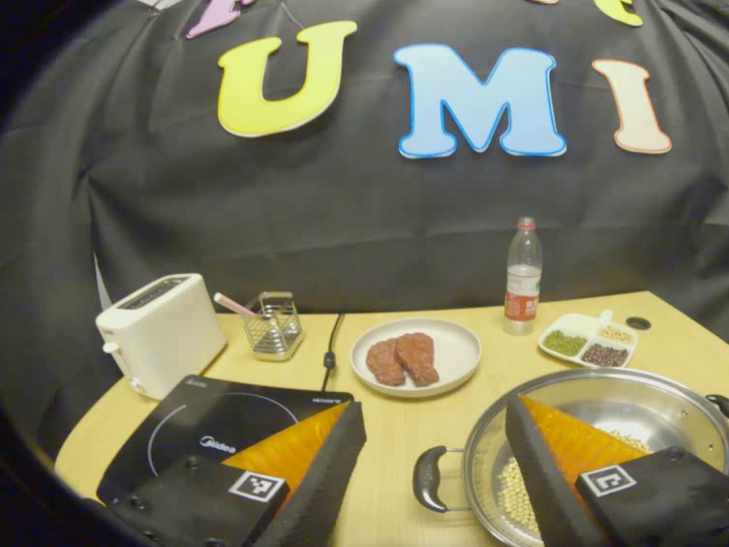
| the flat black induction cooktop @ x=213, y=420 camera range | 32.1 cm |
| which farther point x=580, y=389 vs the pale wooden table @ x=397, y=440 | the pale wooden table @ x=397, y=440 |
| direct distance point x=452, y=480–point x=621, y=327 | 43.8 cm |
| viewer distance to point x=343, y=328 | 64.5 cm |
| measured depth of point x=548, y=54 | 43.6 cm |
